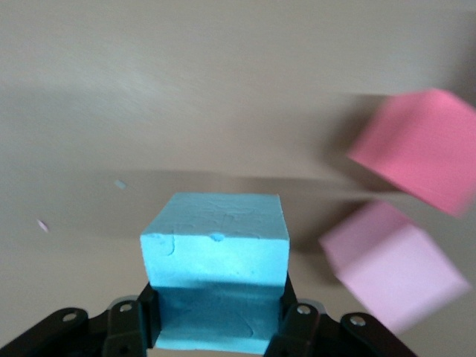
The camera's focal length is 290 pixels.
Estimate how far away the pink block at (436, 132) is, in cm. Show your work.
Physical span ≈ 6.2 cm
Endpoints: (402, 189), (458, 98)
Span in the image = √((458 - 402)² + (189 - 98)²) = 107 px
Depth = focal length · physical span / span in the image = 290 · 6.2 / 107 = 16.8 cm
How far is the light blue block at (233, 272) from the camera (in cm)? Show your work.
Physical span ≈ 6.0 cm
Endpoints: (146, 271), (285, 274)
Span in the image = √((285 - 146)² + (274 - 271)²) = 139 px
Depth = focal length · physical span / span in the image = 290 · 6.0 / 139 = 12.5 cm
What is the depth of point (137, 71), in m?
0.233
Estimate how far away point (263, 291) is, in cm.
12.4
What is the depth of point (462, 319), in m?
0.274
